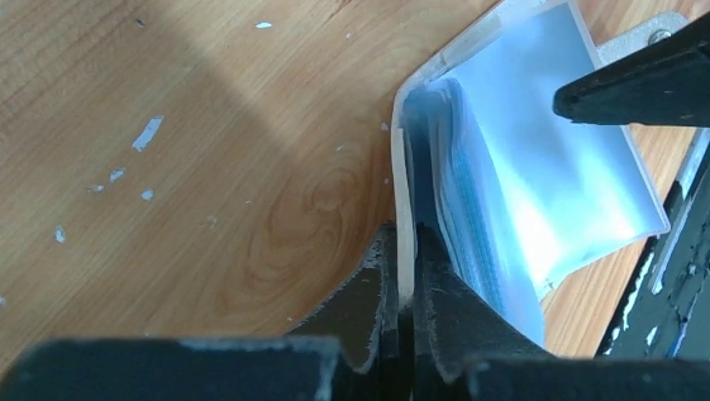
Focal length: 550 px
Prompt: Is the distance from the camera to the surface at (584, 63) smaller than the distance from the camera to the surface at (204, 65)? Answer in JSON.
Response: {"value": false}

Prompt: Work out how far the surface at (136, 263) is from the camera's viewpoint. I need it in centimetres. Answer in JSON.
Response: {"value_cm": 12.5}

Prompt: Give the 3D distance separating the surface at (584, 63) and the surface at (172, 161). I need it in centimetres. Answer in JSON.
Response: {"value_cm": 13.3}

Prompt: How far away does the surface at (203, 277) sit from the point where this was shot, in centimetres? Answer in JSON.
Response: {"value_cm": 13.4}

